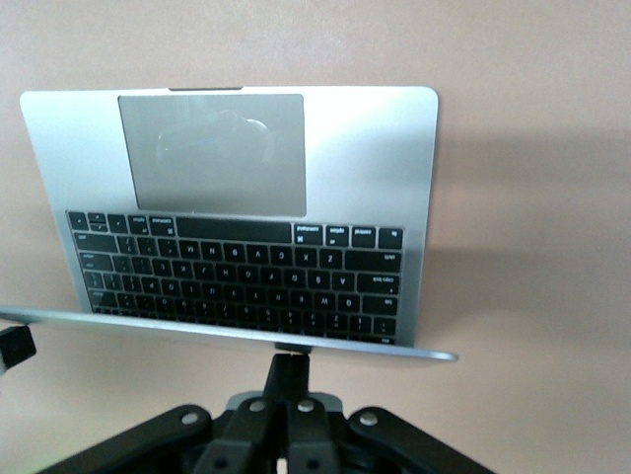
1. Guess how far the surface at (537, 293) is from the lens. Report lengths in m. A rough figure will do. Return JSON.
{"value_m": 0.28}
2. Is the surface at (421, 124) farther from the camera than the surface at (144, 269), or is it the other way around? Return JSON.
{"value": "surface at (144, 269)"}
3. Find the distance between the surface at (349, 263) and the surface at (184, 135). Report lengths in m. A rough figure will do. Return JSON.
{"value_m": 0.15}
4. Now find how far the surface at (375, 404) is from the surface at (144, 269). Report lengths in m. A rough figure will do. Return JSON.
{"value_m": 0.23}
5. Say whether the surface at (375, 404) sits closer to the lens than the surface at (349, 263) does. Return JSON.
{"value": false}
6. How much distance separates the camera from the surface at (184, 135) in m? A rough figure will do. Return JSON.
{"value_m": 0.27}
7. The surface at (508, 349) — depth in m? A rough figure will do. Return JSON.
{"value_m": 0.30}
